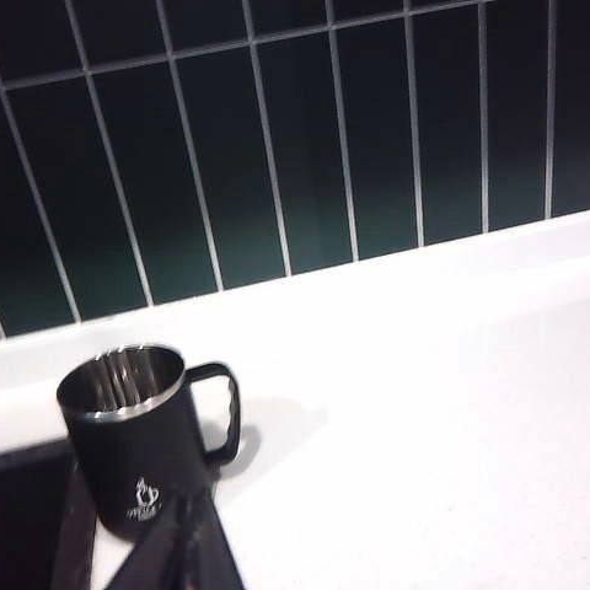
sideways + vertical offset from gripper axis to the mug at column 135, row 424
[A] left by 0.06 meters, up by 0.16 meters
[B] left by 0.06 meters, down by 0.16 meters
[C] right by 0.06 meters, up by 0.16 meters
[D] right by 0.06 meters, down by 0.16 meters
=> B
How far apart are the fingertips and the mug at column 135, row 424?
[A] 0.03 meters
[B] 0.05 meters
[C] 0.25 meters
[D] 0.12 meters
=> C
